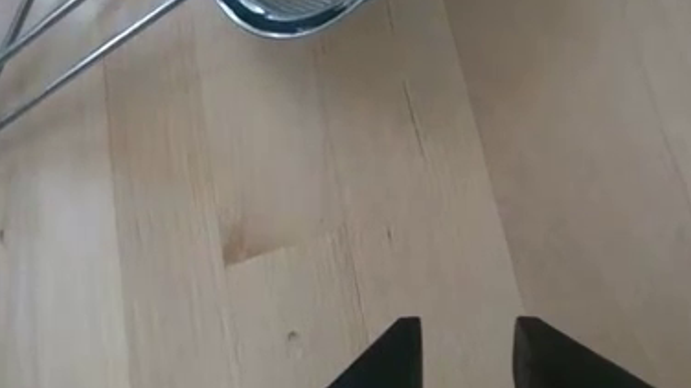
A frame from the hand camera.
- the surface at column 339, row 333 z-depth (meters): 0.170
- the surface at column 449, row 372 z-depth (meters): 0.151
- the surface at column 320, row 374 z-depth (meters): 0.170
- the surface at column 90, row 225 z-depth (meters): 0.233
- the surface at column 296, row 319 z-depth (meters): 0.179
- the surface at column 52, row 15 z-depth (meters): 0.271
